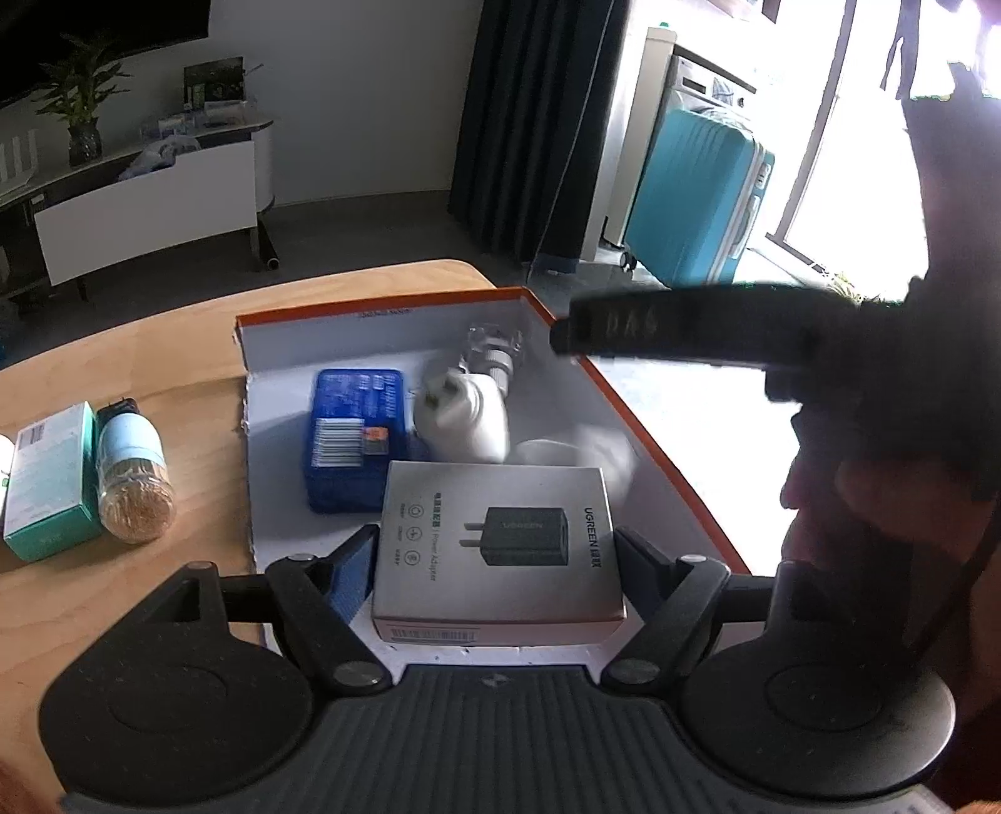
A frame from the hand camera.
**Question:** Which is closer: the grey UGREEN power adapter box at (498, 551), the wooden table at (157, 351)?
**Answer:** Looks like the grey UGREEN power adapter box.

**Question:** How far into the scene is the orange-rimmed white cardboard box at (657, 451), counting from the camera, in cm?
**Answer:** I'd say 26.3 cm.

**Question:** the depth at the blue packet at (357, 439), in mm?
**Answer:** It's about 245 mm away.

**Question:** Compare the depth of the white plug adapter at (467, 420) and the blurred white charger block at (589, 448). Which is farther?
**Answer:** The blurred white charger block is the more distant one.

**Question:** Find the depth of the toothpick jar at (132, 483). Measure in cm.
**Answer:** 19.0 cm.

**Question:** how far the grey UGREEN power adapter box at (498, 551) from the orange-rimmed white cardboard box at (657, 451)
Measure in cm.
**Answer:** About 15.8 cm.

